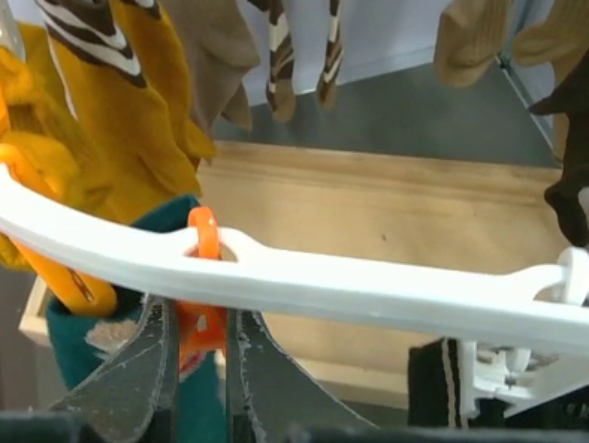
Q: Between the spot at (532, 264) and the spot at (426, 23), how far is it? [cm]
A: About 31.3cm
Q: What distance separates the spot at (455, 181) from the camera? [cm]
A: About 61.3cm
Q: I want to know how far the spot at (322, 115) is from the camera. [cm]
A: About 70.5cm
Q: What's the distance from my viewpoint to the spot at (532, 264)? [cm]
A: About 59.4cm
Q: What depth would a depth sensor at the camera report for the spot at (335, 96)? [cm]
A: About 71.7cm
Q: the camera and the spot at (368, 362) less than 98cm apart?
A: Yes
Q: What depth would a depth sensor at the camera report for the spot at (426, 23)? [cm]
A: About 72.0cm
